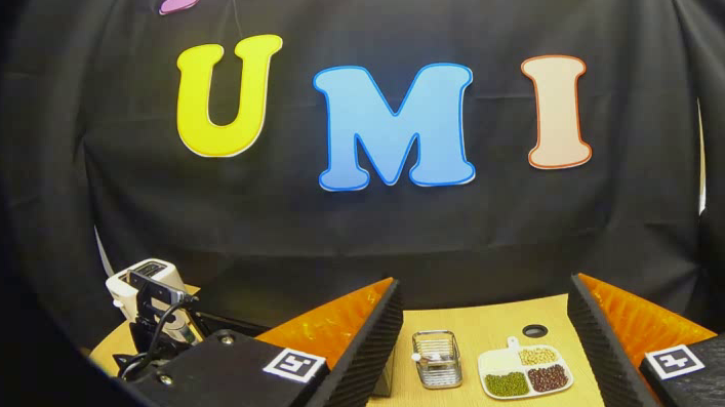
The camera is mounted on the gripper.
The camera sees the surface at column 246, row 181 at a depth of 0.772 metres.
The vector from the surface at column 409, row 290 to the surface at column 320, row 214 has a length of 0.288 metres.
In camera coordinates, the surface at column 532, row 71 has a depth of 0.637 metres.
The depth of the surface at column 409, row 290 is 0.771 metres.
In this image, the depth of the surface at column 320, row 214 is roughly 0.766 metres.
